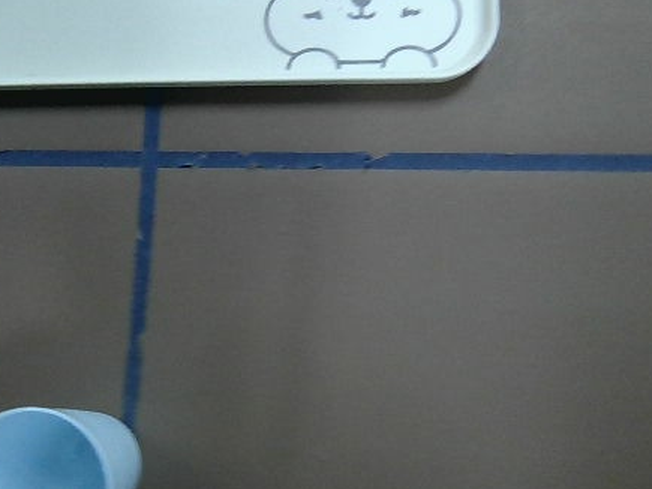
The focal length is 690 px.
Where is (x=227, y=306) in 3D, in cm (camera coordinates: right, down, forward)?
(-5.6, 3.5, 38.7)

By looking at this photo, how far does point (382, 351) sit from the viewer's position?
384mm

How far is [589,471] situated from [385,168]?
0.194 m

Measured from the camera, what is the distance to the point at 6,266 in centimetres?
38.9

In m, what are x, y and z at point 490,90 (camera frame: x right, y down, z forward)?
(0.093, -0.087, 0.403)

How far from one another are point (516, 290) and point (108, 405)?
9.22 inches

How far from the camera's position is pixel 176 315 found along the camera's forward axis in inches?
15.20

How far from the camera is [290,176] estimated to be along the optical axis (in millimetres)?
396

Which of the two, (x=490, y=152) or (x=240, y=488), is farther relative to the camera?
(x=490, y=152)

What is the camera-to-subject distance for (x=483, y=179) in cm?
39.6

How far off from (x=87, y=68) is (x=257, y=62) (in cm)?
10.1

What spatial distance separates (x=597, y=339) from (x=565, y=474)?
73 millimetres

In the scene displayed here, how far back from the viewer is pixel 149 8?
408mm

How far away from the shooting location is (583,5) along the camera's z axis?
40.9 centimetres

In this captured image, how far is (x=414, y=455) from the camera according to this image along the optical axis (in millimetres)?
377

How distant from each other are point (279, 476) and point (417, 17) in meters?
0.271

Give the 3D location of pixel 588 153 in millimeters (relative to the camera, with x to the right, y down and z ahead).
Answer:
(145, -50, 398)

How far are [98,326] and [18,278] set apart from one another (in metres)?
0.055

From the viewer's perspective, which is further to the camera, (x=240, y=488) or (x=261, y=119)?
(x=261, y=119)

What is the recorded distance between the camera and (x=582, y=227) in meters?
0.393
